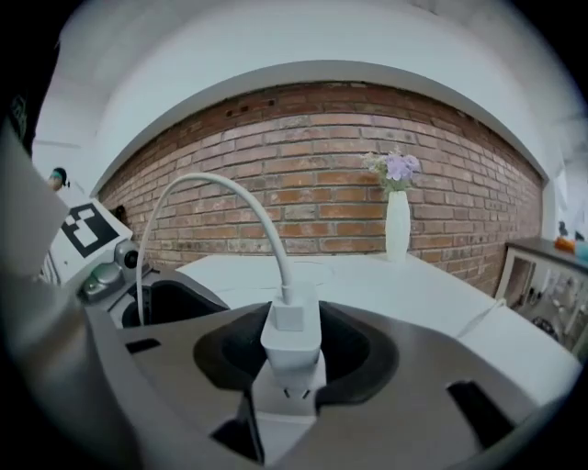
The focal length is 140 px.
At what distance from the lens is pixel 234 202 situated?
52.2 cm

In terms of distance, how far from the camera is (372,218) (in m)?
0.460

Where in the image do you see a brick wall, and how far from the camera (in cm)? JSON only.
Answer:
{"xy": [302, 174], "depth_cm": 47.4}

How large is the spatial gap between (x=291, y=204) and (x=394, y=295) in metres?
0.409

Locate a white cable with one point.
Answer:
(231, 184)

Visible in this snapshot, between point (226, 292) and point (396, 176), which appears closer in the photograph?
point (226, 292)

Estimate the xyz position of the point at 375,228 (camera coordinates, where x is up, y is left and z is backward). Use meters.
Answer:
(0.020, -0.287, -0.463)

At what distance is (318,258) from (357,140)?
0.455 metres

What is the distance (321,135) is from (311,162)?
0.381 feet

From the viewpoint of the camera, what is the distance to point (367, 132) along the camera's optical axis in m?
0.421

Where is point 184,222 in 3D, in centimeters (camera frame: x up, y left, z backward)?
(5.3, 54.7, -57.2)

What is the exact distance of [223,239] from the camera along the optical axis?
549 millimetres

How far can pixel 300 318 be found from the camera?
2.99 inches

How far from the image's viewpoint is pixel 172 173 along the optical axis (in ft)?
1.810

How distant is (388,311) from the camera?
18.0 centimetres

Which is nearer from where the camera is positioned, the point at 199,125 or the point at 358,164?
the point at 358,164

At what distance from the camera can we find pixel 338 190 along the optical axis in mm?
464

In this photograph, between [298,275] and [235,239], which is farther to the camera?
[235,239]

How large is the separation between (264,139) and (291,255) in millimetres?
466

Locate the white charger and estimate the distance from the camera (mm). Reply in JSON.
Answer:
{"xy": [292, 340], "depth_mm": 70}
